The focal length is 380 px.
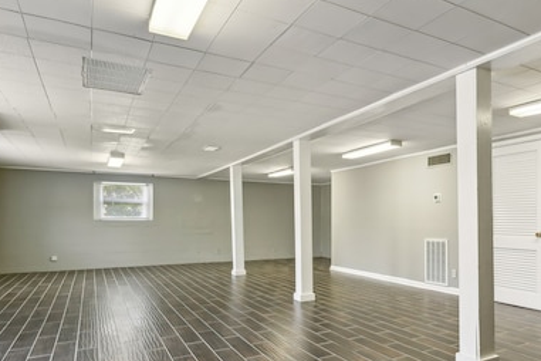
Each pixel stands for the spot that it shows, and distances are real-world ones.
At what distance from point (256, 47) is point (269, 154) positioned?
14.5ft

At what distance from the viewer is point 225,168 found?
9507 mm

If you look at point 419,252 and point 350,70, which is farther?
point 419,252

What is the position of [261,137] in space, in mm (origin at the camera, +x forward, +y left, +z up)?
(5999, 69, 619)

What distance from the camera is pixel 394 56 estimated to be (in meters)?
2.88

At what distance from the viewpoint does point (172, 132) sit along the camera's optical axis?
5922mm

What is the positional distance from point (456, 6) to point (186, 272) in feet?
28.5

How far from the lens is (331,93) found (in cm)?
380

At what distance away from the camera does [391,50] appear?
9.16ft

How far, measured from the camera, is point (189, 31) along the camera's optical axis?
2684mm

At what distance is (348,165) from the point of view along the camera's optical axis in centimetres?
870

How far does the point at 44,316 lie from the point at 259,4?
499 cm

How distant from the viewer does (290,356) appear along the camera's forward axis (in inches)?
131

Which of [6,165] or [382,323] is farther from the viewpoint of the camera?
[6,165]

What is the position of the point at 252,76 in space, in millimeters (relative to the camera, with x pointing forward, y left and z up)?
(3523, 117, 876)

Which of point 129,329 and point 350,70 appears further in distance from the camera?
point 129,329

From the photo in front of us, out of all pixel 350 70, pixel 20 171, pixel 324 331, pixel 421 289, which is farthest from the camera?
pixel 20 171

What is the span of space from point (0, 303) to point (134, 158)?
10.6ft

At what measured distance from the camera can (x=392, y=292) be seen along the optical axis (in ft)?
20.2

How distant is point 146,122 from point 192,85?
175 centimetres

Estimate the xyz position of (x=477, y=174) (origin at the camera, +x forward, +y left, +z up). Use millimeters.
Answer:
(2745, -1598, 55)

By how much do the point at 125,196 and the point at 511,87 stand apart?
9928 mm

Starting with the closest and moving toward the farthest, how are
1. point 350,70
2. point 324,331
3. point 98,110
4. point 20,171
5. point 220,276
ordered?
point 350,70 < point 324,331 < point 98,110 < point 220,276 < point 20,171
